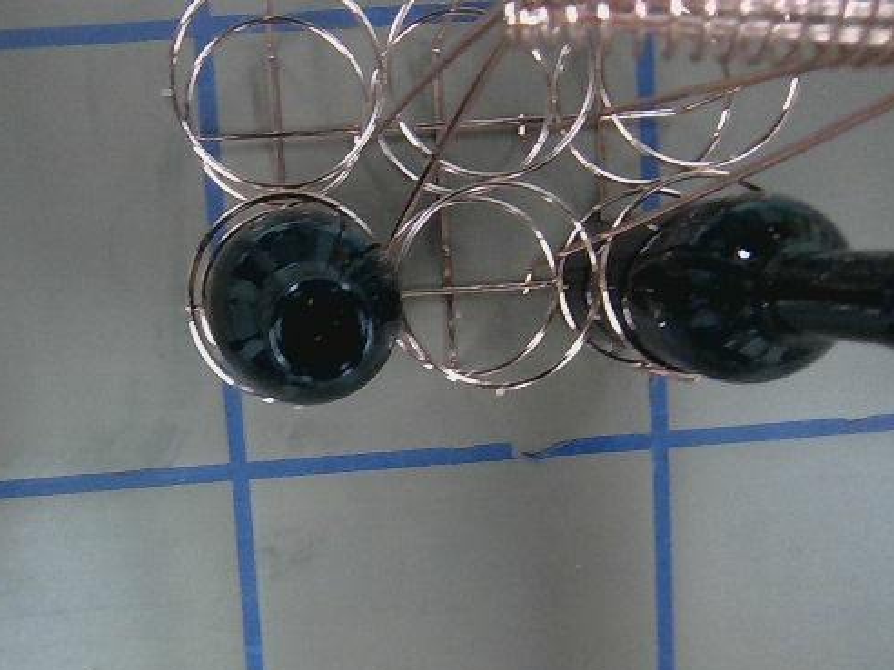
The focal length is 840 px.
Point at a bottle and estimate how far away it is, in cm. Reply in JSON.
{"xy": [304, 313], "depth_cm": 20.6}
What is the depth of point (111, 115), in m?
0.444
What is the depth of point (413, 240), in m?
0.455
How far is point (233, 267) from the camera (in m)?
0.294
